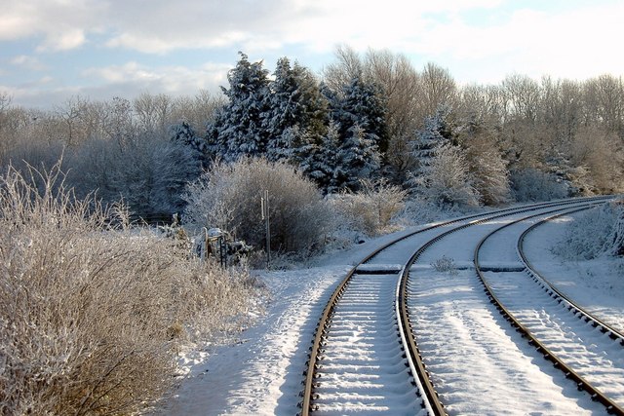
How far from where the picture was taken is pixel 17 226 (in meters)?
5.94

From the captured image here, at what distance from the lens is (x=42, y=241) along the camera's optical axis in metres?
5.77

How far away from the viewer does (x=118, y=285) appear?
668 centimetres

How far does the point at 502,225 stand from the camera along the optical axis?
2892 centimetres

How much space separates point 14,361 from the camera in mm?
5039

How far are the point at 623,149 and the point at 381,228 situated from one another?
50.6m

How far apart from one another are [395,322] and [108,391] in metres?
5.38

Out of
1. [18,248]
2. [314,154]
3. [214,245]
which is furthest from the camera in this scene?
[314,154]

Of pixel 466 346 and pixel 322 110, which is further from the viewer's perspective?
pixel 322 110

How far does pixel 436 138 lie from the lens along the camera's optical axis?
43062 mm

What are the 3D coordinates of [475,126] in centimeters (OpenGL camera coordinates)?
(1341, 673, -4756)

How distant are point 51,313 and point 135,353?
120 centimetres

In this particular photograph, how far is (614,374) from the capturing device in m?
7.46

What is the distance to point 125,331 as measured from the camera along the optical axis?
6500 mm

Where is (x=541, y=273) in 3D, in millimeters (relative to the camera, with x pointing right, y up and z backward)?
(6198, -1763, -15633)

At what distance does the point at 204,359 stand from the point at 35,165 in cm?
3821

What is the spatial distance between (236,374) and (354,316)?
3.44 m

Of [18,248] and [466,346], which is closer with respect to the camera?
[18,248]

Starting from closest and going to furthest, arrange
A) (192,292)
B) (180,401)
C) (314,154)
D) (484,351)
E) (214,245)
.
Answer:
(180,401)
(484,351)
(192,292)
(214,245)
(314,154)

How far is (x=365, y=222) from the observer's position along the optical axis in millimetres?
29047

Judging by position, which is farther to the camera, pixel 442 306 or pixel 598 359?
pixel 442 306

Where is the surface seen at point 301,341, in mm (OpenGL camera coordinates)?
(-166, -2171, -9414)

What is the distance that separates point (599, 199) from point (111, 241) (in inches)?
1858
